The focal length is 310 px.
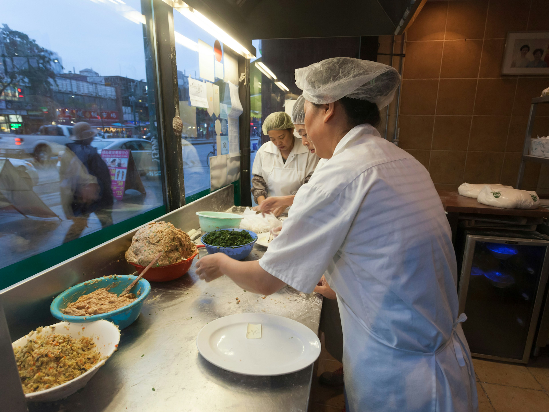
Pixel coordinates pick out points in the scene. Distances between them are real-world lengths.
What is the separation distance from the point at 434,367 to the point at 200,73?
89.0 inches

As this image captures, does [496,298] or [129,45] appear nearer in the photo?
[129,45]

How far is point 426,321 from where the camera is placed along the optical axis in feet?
3.10

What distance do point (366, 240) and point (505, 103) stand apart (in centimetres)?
359

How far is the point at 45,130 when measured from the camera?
120 centimetres

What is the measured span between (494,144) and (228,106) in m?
3.03

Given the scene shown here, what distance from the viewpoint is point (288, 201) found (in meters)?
2.08

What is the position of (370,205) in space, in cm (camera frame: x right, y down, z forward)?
(28, 0, 91)

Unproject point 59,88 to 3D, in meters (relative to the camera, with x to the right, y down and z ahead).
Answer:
(-0.86, -0.47, 1.24)

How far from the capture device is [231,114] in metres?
3.00

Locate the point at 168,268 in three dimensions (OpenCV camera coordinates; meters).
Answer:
(-0.48, 0.29, 1.41)

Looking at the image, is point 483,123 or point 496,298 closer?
point 496,298

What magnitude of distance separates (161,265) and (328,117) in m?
0.95

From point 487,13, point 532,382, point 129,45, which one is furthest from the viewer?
point 487,13

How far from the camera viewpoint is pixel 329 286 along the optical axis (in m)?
1.18

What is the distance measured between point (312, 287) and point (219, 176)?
6.67ft

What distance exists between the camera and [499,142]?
11.5 ft

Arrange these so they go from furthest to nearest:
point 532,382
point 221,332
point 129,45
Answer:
point 532,382
point 129,45
point 221,332

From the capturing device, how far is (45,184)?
1.22m

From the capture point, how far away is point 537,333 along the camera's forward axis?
249cm

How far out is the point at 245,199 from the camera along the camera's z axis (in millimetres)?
3498

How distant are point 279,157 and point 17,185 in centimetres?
212

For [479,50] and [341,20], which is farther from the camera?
[479,50]
